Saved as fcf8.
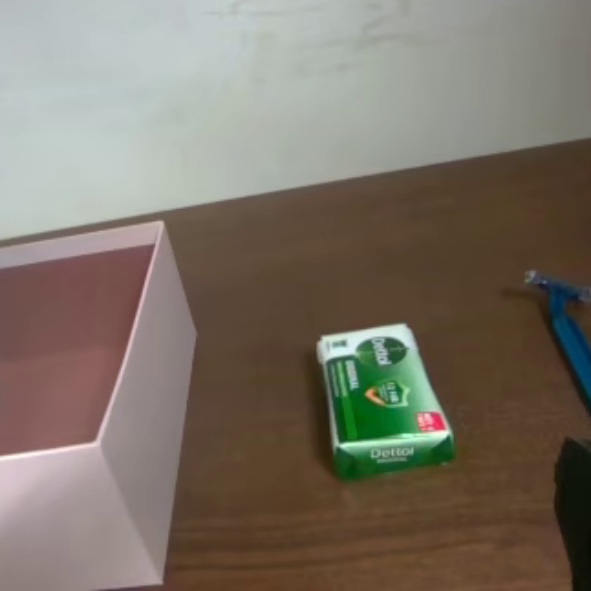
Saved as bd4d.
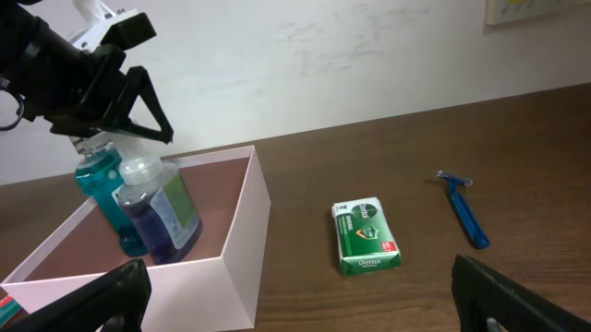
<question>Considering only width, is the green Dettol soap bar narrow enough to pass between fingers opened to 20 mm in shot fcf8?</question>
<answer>No</answer>
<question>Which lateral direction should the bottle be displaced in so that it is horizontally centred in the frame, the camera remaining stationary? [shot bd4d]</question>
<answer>Right</answer>
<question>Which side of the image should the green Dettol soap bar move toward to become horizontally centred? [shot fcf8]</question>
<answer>Left</answer>
